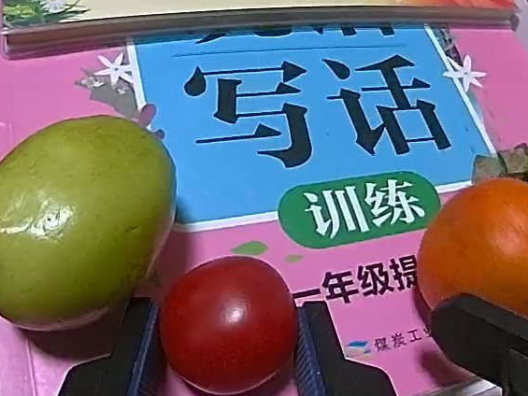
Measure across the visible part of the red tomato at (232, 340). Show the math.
True size ≈ 2.8 cm
Edge pixels: (212, 259), (245, 393)
Apparent size = √((245 − 212)² + (393 − 259)²) = 138 px
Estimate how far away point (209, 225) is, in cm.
14.8
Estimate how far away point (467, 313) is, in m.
0.11
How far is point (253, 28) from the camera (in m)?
0.19
